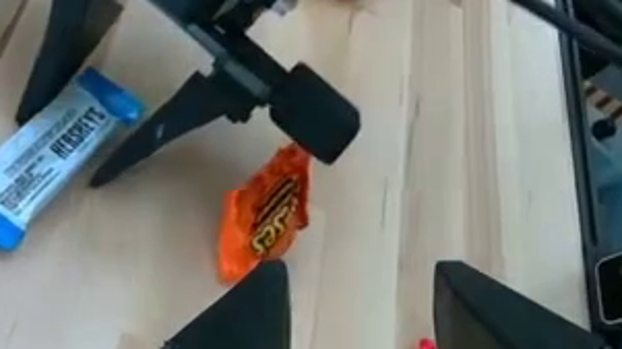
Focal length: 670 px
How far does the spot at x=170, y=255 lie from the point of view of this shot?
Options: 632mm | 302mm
302mm
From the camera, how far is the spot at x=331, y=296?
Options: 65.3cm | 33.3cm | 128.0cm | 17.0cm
33.3cm
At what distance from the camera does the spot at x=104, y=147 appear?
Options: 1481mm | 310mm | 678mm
310mm
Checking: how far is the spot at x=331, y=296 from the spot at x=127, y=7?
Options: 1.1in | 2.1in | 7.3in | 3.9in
7.3in
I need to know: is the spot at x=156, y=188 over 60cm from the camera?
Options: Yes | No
No
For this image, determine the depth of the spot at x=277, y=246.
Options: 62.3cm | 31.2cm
31.2cm
